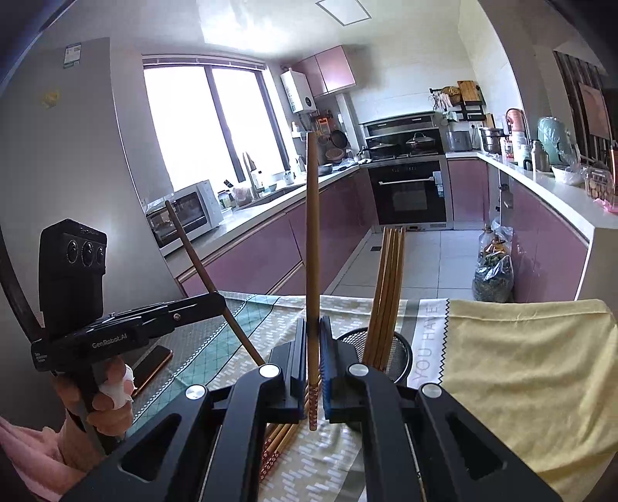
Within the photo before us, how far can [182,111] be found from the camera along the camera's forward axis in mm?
1297

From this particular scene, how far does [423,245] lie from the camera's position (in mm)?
2014

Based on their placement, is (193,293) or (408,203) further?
(408,203)

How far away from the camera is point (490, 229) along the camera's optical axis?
1278 millimetres

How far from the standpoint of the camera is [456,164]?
174.9 centimetres

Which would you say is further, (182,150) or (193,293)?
(182,150)

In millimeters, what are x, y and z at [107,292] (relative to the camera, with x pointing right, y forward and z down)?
(-556, 472, 69)

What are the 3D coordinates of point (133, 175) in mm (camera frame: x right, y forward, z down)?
(-1002, 987, -522)

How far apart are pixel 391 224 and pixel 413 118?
1261 mm

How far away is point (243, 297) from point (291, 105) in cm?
242.6

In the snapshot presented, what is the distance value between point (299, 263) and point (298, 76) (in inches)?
87.45

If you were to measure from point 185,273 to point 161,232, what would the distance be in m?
0.281

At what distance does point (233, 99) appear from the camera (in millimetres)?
1721

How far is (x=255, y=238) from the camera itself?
1.093 metres

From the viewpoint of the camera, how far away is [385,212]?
2384 mm

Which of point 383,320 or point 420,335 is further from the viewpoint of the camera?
point 420,335

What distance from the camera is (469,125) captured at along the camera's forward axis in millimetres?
1800
